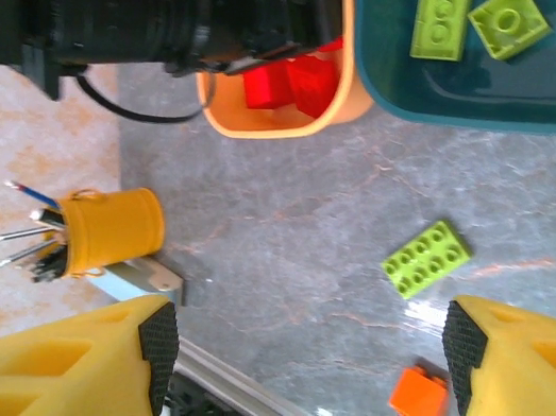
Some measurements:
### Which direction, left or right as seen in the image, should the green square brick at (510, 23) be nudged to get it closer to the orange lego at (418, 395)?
left

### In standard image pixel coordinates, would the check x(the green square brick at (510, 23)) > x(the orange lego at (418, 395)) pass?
yes

